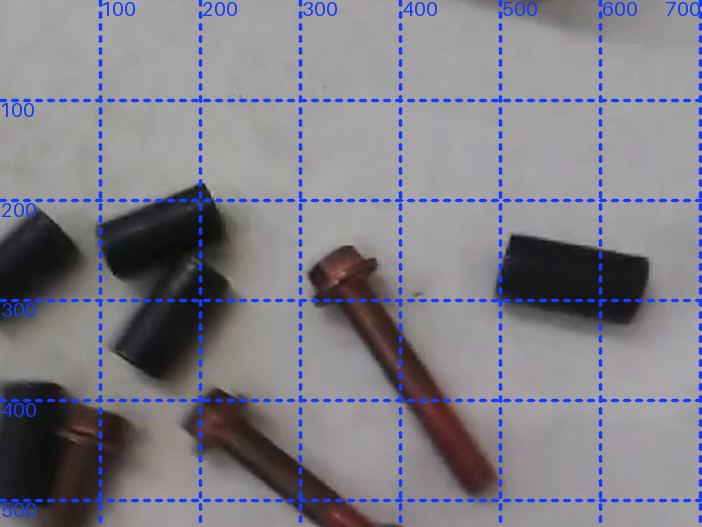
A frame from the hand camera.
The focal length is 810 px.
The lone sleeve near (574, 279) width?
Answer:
0.7 inches
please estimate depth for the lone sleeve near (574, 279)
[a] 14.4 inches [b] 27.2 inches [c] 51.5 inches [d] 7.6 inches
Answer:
[d]
